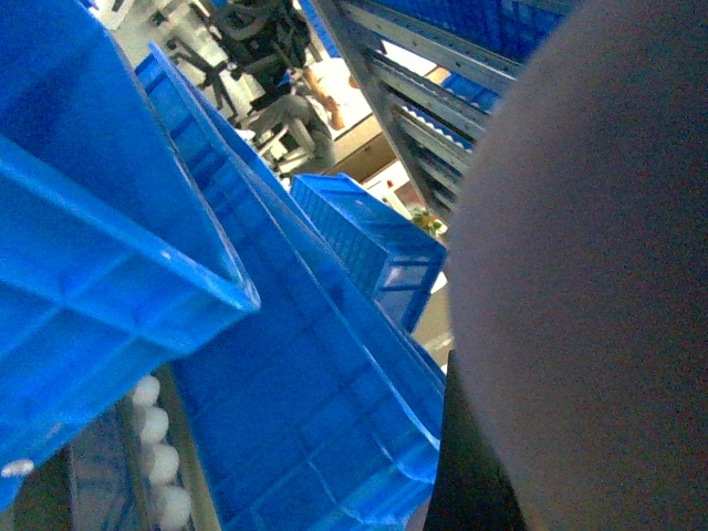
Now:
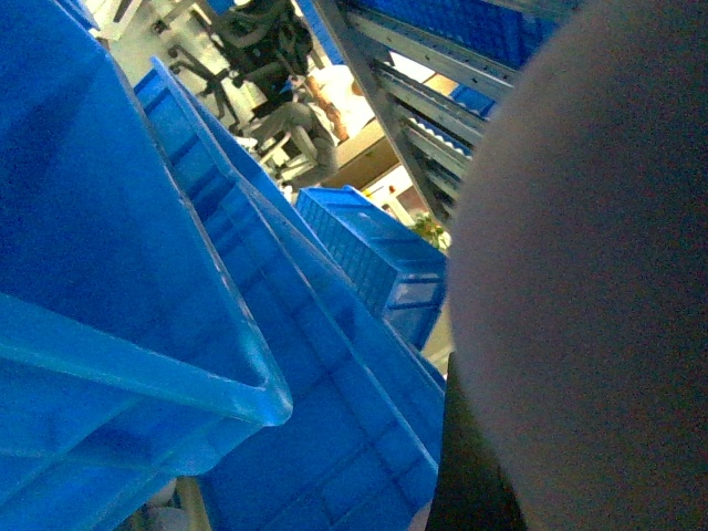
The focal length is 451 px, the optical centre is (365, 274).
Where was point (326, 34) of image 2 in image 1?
[323, 27]
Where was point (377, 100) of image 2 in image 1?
[369, 88]
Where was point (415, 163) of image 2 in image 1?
[406, 149]
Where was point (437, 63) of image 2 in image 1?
[424, 49]
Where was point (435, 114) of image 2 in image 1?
[424, 100]
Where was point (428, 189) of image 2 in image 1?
[419, 175]
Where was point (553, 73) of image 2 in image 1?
on the gripper
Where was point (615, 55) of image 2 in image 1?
on the gripper
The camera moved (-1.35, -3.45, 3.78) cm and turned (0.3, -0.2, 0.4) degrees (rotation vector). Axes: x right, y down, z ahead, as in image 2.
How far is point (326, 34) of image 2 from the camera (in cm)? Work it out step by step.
Same point in image 1: (323, 27)
Lens distortion: small
Corrected for the turn = (323, 27) rotated by (-0.3, 0.2, -0.4) degrees = (323, 30)
Disparity in y = 30 - 34 = -4 px, too small to triangulate
Depth ~ 85.6 cm
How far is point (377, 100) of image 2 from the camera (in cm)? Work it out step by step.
Same point in image 1: (369, 88)
Lens distortion: small
Corrected for the turn = (369, 88) rotated by (-0.3, 0.2, -0.4) degrees = (369, 91)
Disparity in y = 91 - 100 = -9 px, too small to triangulate
Depth ~ 89.4 cm
